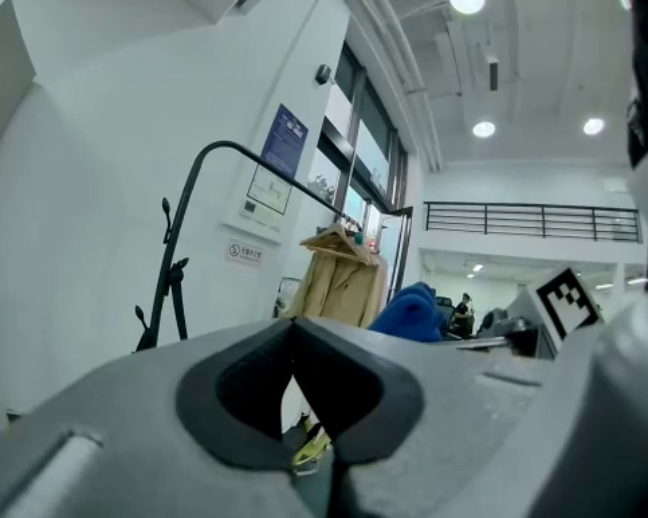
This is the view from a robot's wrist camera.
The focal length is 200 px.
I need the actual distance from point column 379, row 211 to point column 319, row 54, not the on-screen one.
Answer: 2.61 m
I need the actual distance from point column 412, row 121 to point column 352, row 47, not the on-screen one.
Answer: 2.24 m
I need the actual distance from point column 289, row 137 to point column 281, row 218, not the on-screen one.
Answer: 0.54 m
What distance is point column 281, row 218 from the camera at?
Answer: 1.21 m
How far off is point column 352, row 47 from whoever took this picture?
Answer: 2.10 m
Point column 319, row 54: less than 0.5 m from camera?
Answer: no
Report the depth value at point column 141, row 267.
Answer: 0.66 m
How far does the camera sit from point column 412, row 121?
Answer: 3.73 m
